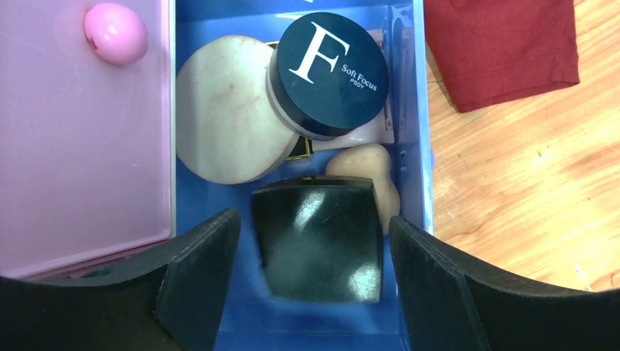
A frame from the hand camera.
**Which way should the end effector shift to line up with the red garment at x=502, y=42, left or right?
(A) left (B) right**
B

**Please say distance from gripper finger tip until the round navy compact.
(A) 10.0cm (B) 7.1cm (C) 14.2cm (D) 5.0cm**
B

**How far forward of the tool tip is the red garment, along the tool axis?
(A) 10.7cm (B) 17.7cm (C) 29.1cm**
B

